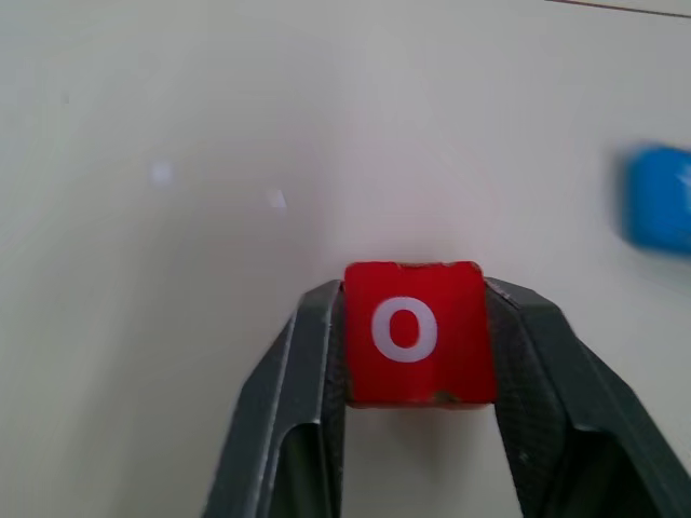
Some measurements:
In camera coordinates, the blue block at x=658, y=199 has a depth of 11.2 cm.
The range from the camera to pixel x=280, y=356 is 7.0 cm.
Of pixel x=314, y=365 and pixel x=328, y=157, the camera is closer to pixel x=314, y=365.
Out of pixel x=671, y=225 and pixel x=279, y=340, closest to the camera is pixel x=279, y=340.
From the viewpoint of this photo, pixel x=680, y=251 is 11.2 cm away.
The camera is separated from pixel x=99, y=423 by 9.6 cm.
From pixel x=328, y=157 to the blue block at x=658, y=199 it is 9.0 cm.
